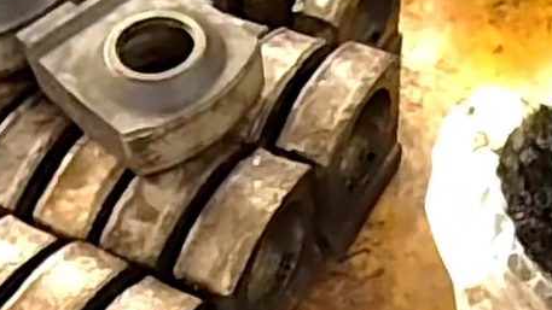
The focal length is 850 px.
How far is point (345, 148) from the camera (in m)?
0.90
